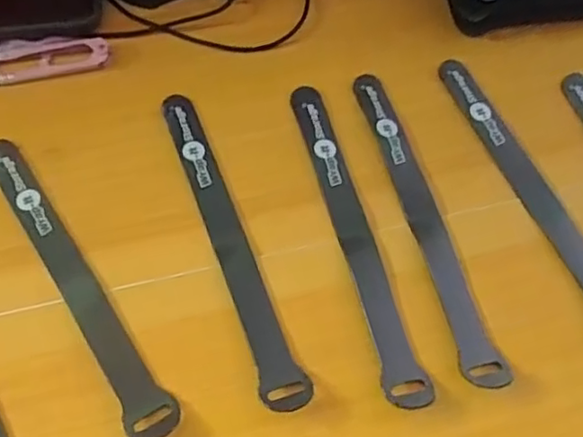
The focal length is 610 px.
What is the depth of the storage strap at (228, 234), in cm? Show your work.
Opposite edges: (164, 103), (295, 410)
True span: about 18.4 cm
Apparent span = sqrt((295 - 164)^2 + (410 - 103)^2) = 334 px
Distance = focal length * true span / apparent span = 610 * 18.4 / 334 = 33.6 cm
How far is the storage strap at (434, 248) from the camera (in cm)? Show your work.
Opposite edges: (356, 80), (494, 387)
True span: about 18.9 cm
Apparent span = sqrt((494 - 356)^2 + (387 - 80)^2) = 337 px
Distance = focal length * true span / apparent span = 610 * 18.9 / 337 = 34.2 cm
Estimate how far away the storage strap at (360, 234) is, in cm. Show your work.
Opposite edges: (293, 92), (415, 409)
True span: about 18.7 cm
Apparent span = sqrt((415 - 293)^2 + (409 - 92)^2) = 340 px
Distance = focal length * true span / apparent span = 610 * 18.7 / 340 = 33.5 cm
